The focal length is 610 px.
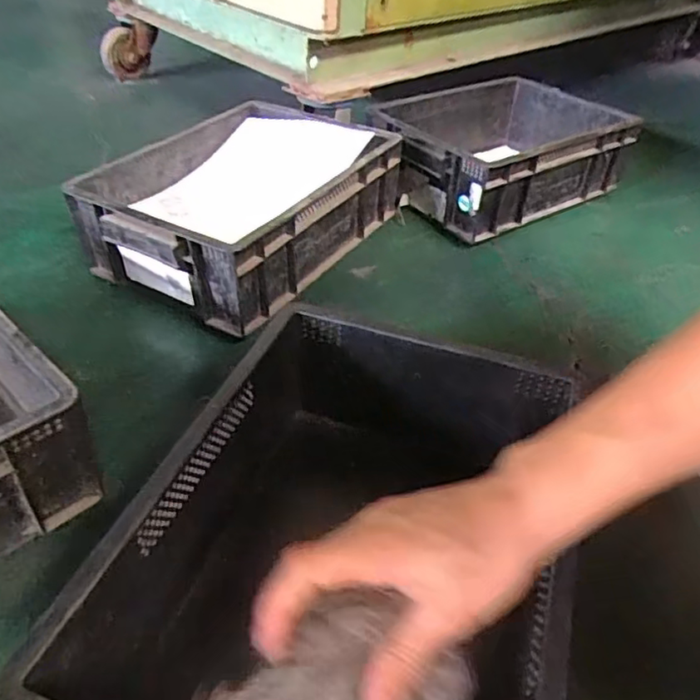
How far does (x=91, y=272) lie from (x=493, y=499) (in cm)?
58.7

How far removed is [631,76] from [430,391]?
1454 millimetres

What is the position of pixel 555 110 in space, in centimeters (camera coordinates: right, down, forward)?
(33.5, -39.0, 98.9)

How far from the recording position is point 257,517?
491mm

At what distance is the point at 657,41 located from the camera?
1499 mm

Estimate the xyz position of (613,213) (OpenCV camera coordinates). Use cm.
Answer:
(40.1, -20.8, 92.5)

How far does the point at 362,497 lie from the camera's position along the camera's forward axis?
524 millimetres

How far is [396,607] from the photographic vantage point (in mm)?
272

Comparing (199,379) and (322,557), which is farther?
(199,379)

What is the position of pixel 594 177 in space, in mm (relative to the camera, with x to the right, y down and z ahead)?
(368, -259, 914)

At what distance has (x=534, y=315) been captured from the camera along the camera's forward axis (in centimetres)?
70.8

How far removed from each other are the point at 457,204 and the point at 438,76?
0.970ft

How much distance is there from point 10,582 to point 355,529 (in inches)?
11.14

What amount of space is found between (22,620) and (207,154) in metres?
0.580

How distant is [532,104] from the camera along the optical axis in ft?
3.427

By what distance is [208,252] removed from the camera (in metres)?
0.580

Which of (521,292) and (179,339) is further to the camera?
(521,292)

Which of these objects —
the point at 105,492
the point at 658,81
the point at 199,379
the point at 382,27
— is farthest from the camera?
the point at 658,81

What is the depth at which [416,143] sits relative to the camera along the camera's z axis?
0.799m

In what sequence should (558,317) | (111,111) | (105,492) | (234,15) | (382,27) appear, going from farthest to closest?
(111,111) → (234,15) → (382,27) → (558,317) → (105,492)

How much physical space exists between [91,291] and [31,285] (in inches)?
2.43

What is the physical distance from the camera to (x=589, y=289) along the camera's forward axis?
2.438 ft

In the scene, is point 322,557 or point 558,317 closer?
point 322,557
